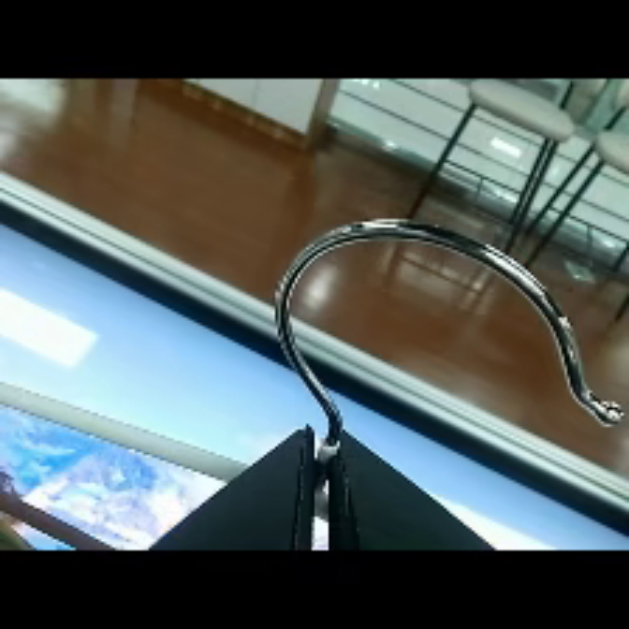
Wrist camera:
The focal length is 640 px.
Of pixel (214, 518) and pixel (360, 473), the camera is closer to pixel (214, 518).
Along the camera's viewing axis, pixel (411, 400) is 956 mm out.
Pixel (63, 254) has a depth from the camera of 1002 mm.
